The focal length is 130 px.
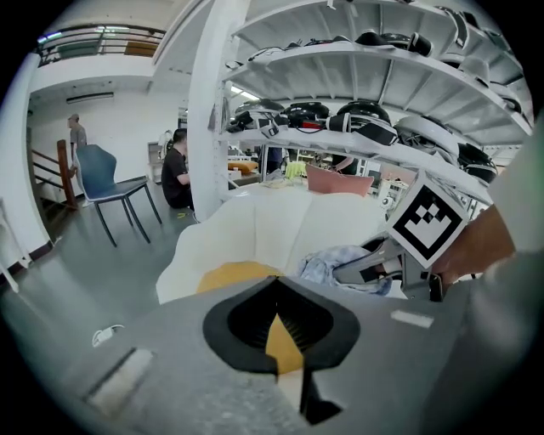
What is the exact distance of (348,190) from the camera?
0.98 metres

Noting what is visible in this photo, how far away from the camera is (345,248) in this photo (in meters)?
0.19

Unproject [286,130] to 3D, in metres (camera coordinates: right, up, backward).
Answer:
(0.054, 0.361, -0.493)

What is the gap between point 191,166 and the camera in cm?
86.0

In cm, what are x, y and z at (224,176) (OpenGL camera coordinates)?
(-38.3, 30.1, -95.6)

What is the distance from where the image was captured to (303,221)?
1.494 feet

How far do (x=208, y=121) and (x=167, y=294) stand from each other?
38.31 inches

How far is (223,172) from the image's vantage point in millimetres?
926

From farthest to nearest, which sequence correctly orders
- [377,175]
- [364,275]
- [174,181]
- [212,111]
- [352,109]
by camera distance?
[377,175] > [174,181] > [212,111] > [352,109] > [364,275]

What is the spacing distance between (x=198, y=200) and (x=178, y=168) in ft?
1.35

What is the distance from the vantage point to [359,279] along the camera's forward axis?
0.15m

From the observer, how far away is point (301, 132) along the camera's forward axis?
465 mm

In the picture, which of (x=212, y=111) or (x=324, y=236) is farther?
(x=212, y=111)

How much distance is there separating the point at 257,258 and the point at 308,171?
96.5cm

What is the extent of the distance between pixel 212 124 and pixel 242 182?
0.58 metres

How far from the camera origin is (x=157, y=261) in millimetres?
631

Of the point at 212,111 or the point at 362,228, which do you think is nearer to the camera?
the point at 362,228
